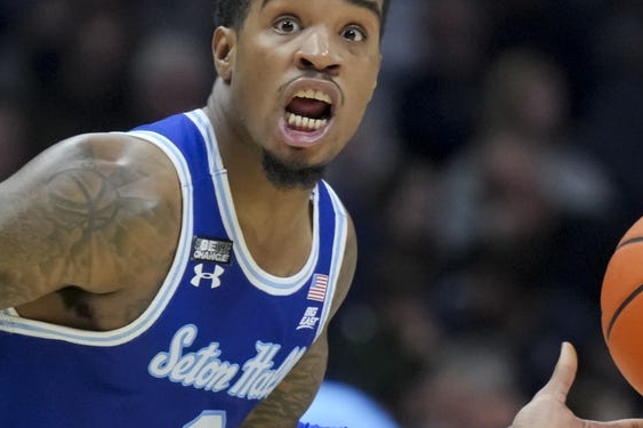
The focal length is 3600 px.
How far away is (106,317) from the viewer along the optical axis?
22.8 ft

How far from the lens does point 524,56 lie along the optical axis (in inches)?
733

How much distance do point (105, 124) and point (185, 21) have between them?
4.78 feet

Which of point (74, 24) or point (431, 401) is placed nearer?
point (431, 401)

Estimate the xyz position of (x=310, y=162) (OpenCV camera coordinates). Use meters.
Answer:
(-0.02, -0.11, 7.45)

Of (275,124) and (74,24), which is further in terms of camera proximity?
(74,24)

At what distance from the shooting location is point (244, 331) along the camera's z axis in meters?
7.35

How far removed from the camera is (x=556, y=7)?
19350mm

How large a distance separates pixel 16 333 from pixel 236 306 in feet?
1.65

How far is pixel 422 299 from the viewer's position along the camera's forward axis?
16817mm

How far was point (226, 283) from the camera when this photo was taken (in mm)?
7255

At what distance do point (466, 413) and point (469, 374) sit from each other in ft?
1.86

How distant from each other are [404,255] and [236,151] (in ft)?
31.7

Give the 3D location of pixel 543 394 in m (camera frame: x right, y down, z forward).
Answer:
(0.49, 0.40, 7.89)

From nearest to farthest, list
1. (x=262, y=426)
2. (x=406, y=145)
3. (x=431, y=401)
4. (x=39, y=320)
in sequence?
(x=39, y=320) < (x=262, y=426) < (x=431, y=401) < (x=406, y=145)

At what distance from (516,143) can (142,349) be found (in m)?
11.0

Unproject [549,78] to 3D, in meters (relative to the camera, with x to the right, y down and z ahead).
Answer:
(1.17, -0.70, 18.50)

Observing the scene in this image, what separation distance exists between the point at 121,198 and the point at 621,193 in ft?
38.3

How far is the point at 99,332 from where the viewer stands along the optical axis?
6.94 meters

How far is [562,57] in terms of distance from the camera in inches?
754

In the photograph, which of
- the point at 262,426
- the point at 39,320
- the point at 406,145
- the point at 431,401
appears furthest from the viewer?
the point at 406,145

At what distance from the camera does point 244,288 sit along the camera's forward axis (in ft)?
24.1

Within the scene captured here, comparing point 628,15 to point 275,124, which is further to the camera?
point 628,15
